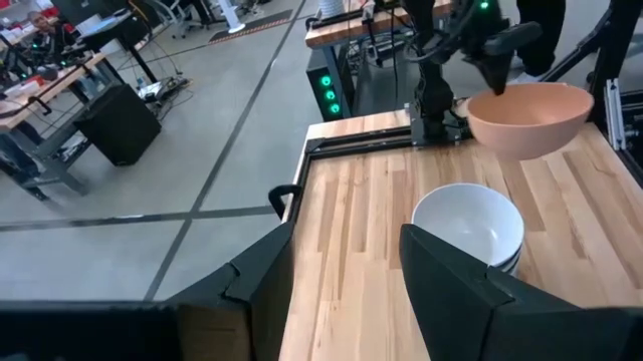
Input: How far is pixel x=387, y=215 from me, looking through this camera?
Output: about 0.77 metres
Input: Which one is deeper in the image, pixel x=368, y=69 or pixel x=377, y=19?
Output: pixel x=368, y=69
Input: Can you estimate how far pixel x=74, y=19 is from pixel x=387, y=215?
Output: about 4.31 metres
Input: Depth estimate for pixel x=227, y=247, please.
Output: about 2.09 metres
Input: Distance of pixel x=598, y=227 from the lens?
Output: about 0.60 metres
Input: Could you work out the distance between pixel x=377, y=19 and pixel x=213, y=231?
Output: about 1.67 metres
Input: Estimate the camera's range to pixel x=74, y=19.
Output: about 3.46 metres
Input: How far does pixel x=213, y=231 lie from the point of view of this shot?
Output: about 2.24 metres
